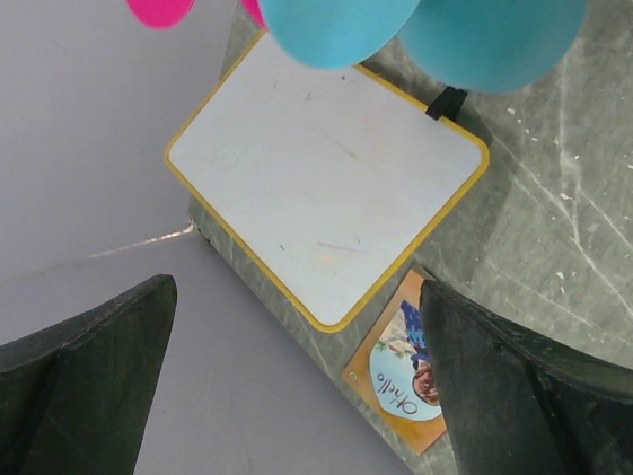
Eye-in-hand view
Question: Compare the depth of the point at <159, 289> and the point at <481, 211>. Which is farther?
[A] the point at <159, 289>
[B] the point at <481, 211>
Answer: [B]

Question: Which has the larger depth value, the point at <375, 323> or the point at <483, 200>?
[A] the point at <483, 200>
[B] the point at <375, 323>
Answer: [B]

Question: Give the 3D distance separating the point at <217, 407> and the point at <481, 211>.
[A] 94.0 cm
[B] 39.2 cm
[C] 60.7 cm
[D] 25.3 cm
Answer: [B]

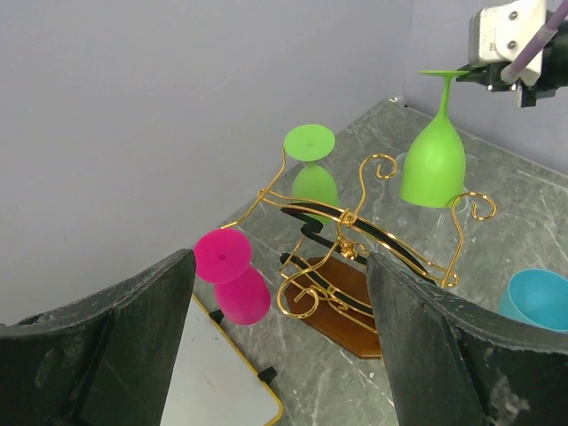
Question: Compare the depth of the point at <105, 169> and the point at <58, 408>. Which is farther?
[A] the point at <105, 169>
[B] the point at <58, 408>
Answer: [A]

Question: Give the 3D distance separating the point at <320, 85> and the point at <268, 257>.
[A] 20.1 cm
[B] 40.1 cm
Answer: [B]

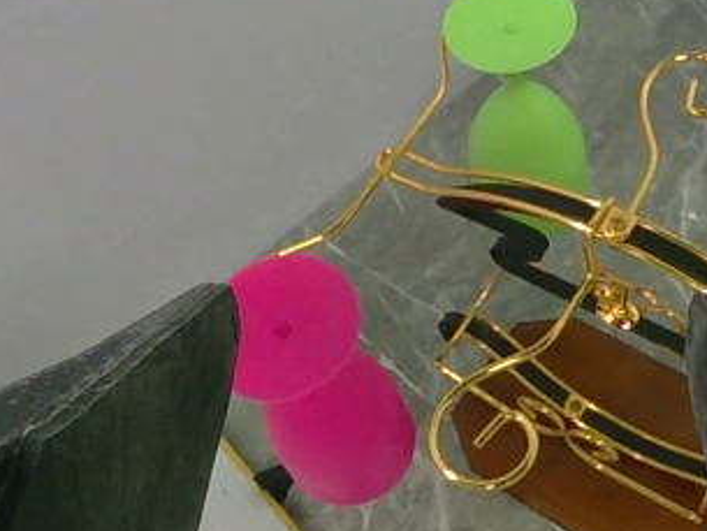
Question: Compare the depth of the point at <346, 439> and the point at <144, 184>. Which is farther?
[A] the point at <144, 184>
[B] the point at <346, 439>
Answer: [A]

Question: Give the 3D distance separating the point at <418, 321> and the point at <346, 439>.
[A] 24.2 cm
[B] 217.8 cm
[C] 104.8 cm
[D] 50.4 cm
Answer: [A]

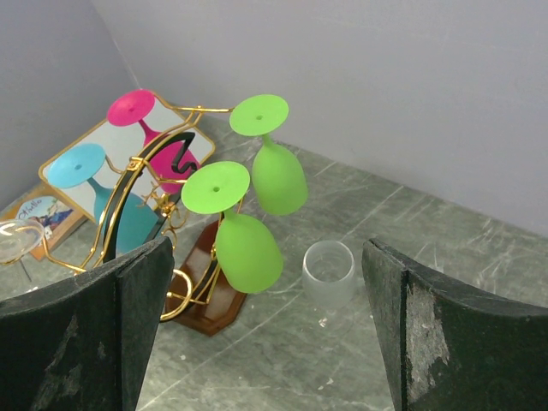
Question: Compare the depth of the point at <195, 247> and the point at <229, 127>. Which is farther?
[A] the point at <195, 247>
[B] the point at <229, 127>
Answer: [B]

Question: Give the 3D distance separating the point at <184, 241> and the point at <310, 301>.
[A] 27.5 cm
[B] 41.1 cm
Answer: [A]

